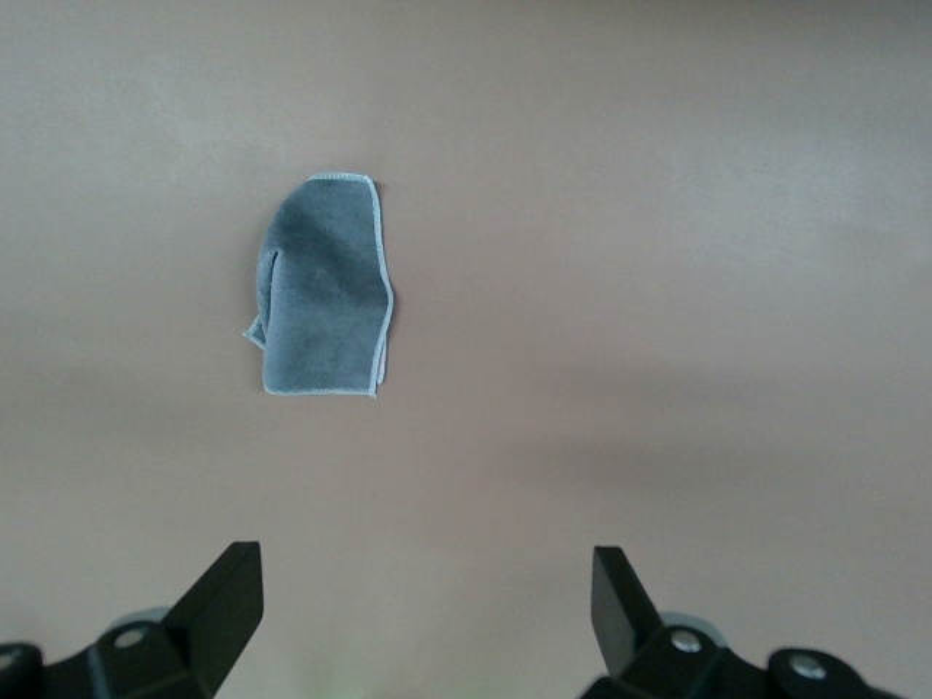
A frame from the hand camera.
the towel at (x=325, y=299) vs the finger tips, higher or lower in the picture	Higher
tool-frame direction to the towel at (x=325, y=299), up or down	Up
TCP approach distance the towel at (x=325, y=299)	0.383 metres
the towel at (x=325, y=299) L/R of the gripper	Left
